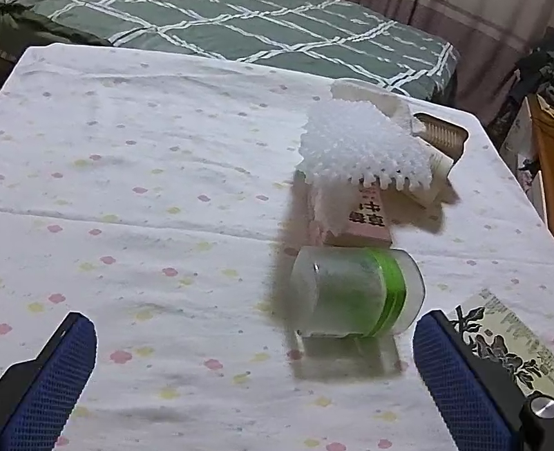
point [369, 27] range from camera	72.3 in
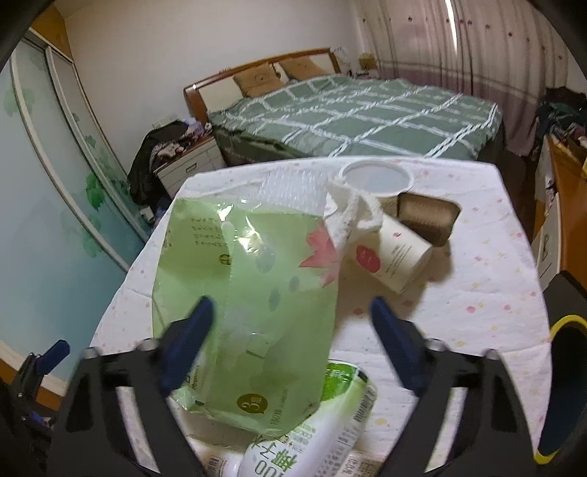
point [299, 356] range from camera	4.1 in
